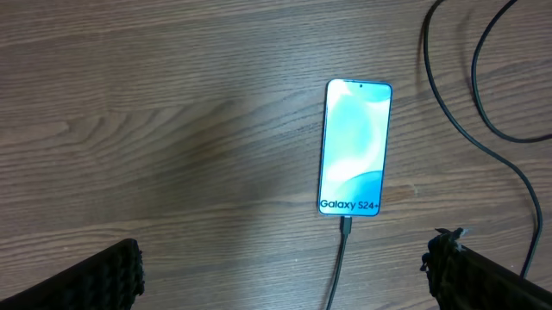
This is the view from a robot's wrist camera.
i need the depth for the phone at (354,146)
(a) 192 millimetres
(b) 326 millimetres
b
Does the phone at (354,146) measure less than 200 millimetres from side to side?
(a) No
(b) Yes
b
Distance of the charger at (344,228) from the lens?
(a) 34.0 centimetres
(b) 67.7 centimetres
a
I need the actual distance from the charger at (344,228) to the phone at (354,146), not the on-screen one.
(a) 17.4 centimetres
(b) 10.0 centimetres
b
